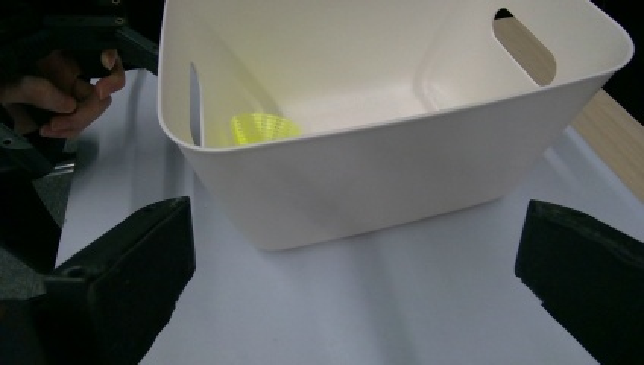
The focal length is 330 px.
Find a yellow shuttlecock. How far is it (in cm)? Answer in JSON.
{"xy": [258, 126], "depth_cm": 27.3}
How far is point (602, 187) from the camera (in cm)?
29.5
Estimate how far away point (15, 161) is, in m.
0.17
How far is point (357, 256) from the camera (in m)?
0.27
